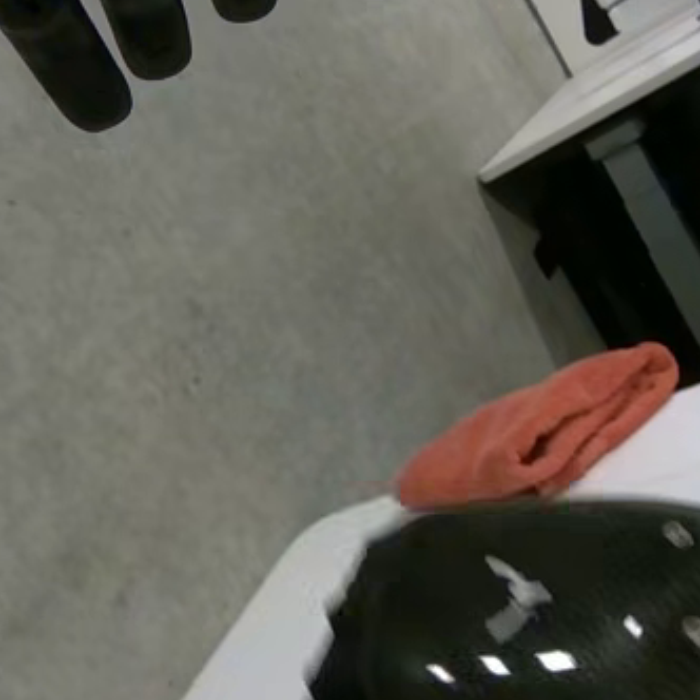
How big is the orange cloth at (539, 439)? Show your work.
Real span ≈ 27.7 cm
Endpoints: (409, 505), (678, 370)
Span in the image = √((678 - 409)² + (505 - 370)²) = 301 px
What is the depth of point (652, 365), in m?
0.73
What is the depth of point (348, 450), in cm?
107.8
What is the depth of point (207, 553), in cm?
83.4
